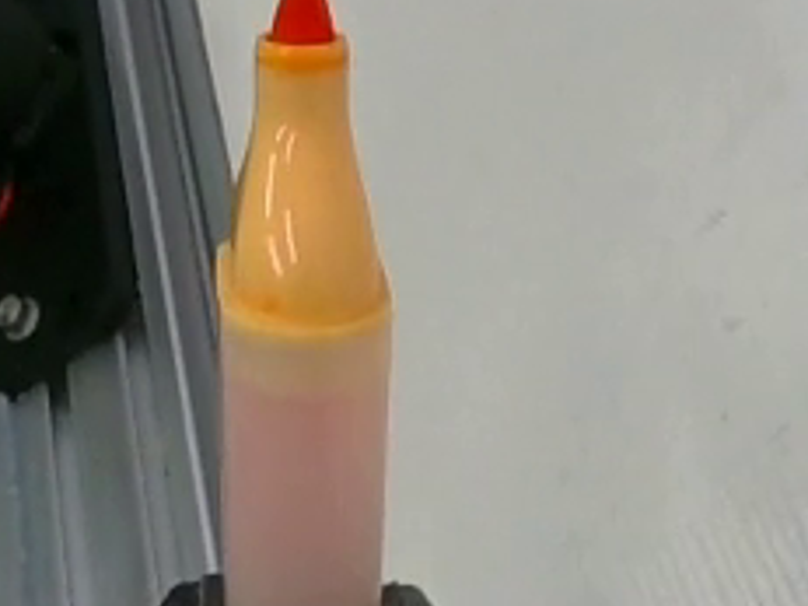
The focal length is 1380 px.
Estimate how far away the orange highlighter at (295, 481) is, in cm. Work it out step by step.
Real size ≈ 1.3 cm
Opposite edges: (221, 483), (382, 480)
Apparent size = √((382 − 221)² + (483 − 480)²) = 161 px
Depth = focal length × real size / apparent size = 1380 × 1.3 / 161 = 11.1 cm
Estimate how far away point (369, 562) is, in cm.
11.9
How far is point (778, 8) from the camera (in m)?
0.288
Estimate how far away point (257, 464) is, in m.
0.112
